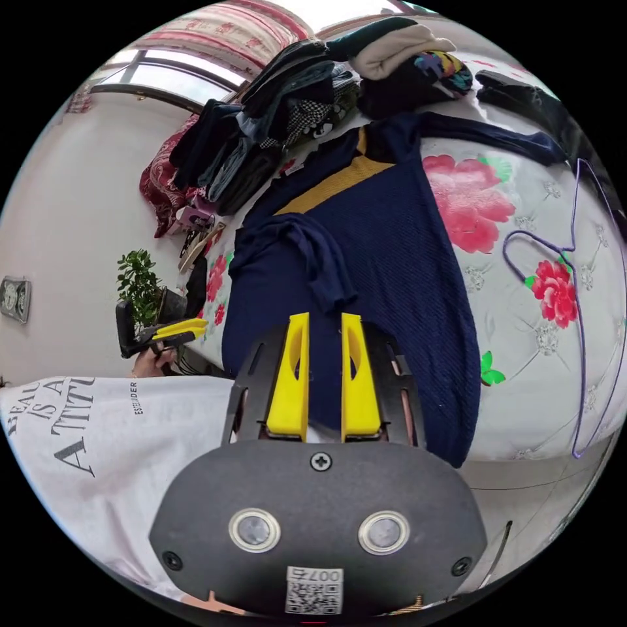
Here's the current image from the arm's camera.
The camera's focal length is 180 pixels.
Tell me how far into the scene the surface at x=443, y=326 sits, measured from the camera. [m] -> 0.182 m
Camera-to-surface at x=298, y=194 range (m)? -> 0.414 m
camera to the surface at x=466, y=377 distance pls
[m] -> 0.148 m
